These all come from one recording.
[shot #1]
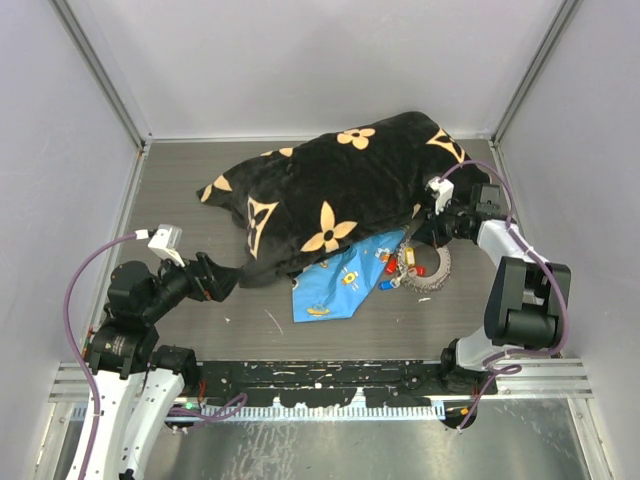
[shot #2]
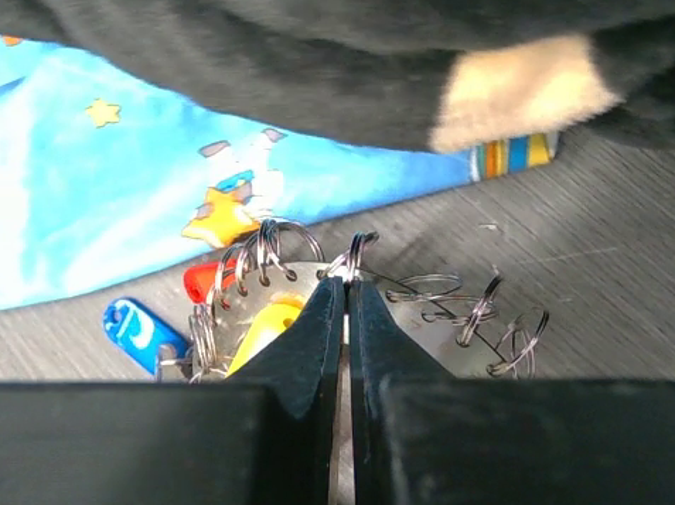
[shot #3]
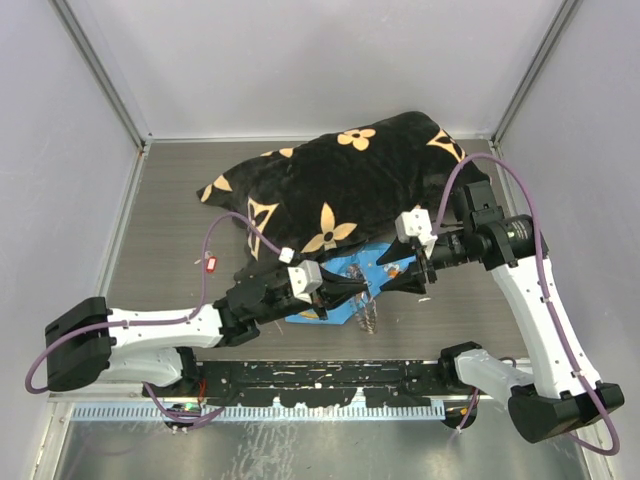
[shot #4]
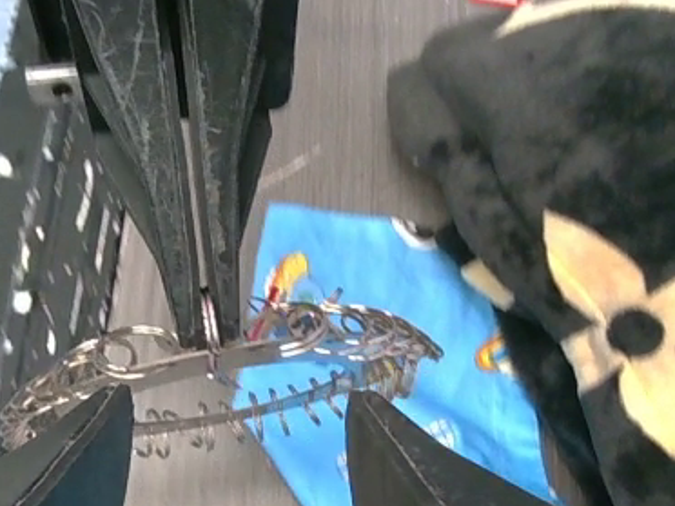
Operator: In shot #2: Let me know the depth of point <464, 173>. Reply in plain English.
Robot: It's 0.202 metres away.
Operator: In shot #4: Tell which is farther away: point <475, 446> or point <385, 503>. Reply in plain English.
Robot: The farther one is point <475, 446>.
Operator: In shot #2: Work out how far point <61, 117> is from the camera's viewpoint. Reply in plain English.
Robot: About 0.214 metres from the camera.
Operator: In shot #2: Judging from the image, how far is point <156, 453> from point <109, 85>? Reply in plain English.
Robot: Best guess: 0.202 metres.
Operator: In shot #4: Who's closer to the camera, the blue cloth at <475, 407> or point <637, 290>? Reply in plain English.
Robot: Point <637, 290>.
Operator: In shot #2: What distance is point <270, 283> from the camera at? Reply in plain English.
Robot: Depth: 0.217 metres.
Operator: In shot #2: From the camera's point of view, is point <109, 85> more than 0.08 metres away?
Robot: Yes.
